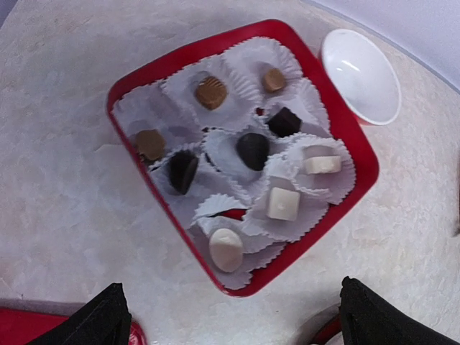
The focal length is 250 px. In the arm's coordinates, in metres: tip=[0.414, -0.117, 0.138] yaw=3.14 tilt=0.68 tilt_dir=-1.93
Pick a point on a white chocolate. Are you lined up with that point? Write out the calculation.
White chocolate: at (283, 201)
Going straight down, the gripper lands at: (203, 266)
Gap right in the image ≈ 0.078 m
Gap up in the image ≈ 0.046 m
Image right, in the arm's axes = (cos(yaw), sin(yaw)) = (cos(3.14), sin(3.14)) = (-1.000, 0.002)
Image up, in the arm's axes = (-sin(yaw), cos(yaw)) = (-0.002, -1.000)
Move = gap right · image right + gap up · image up = 0.078 · (-1.000, 0.002) + 0.046 · (-0.002, -1.000) = (-0.078, -0.046) m
Goal = tip + move = (0.414, -0.117) + (-0.078, -0.046) = (0.336, -0.163) m
Distance to move = √((-0.078)² + (-0.046)²) = 0.091 m
Lined up (within 0.02 m)? 0.091 ≥ 0.02, so no
